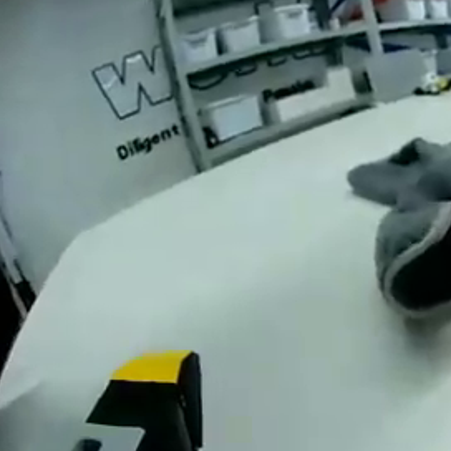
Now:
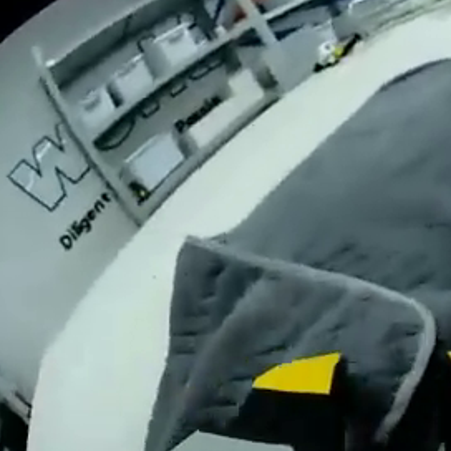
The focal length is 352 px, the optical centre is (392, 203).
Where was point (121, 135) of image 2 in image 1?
[211, 80]
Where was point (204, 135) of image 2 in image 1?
[288, 111]
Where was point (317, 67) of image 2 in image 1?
[418, 91]
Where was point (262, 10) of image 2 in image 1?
[379, 19]
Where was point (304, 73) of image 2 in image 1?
[403, 92]
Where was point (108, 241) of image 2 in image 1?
[163, 170]
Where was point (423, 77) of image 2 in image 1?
out of view
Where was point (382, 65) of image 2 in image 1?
out of view
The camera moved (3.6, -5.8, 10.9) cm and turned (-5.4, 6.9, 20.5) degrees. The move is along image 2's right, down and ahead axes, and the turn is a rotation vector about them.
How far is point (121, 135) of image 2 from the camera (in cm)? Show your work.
Match in image 1: (211, 80)
Lens distortion: too large to triangulate
Depth by eye ≈ 204.0 cm
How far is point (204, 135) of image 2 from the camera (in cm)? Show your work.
Match in image 1: (288, 111)
Lens distortion: too large to triangulate
Depth by eye ≈ 219.4 cm
